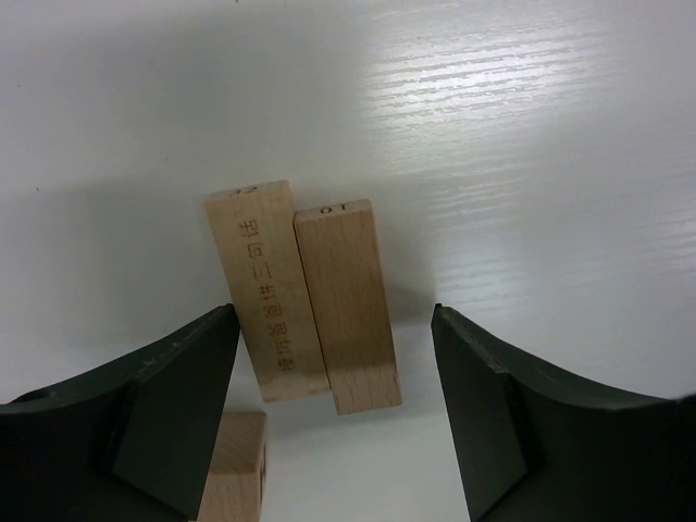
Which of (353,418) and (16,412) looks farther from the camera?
(353,418)

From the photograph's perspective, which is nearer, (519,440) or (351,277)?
(519,440)

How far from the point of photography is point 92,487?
6.9cm

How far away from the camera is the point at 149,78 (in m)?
0.124

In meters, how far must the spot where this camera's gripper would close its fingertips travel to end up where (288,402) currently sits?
0.046

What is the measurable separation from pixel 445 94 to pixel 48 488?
13.1 cm

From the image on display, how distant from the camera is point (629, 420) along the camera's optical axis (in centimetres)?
4.5

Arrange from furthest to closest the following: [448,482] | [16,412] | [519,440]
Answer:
[448,482]
[519,440]
[16,412]

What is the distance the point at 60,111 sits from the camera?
0.413ft

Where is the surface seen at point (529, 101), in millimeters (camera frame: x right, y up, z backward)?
(55, 50, -132)

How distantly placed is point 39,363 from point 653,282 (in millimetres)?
230

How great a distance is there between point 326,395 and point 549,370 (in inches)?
3.96

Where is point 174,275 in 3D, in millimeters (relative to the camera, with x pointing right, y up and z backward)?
(-61, -5, -147)

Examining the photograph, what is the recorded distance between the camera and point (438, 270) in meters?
0.151

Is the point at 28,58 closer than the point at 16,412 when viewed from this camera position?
No

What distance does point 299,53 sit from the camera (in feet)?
0.406

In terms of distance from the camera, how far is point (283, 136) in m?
0.132

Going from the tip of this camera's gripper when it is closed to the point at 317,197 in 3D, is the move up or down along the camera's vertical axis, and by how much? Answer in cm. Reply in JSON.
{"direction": "up", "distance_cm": 3.9}

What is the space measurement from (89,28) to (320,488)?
18.8cm

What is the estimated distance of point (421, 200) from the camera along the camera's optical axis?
0.464 feet

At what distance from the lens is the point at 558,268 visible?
15.3cm

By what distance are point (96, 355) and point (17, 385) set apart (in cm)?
3.4

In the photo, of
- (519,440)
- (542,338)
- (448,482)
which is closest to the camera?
(519,440)

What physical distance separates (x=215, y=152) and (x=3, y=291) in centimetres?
9.0

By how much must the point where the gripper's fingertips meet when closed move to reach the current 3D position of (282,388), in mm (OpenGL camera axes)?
(-18, -26, 0)

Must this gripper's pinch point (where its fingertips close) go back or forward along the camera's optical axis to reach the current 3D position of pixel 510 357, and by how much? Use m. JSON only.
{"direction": "back", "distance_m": 0.055}

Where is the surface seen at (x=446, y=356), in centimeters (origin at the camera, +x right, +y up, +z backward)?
(2.9, -2.9, -13.0)
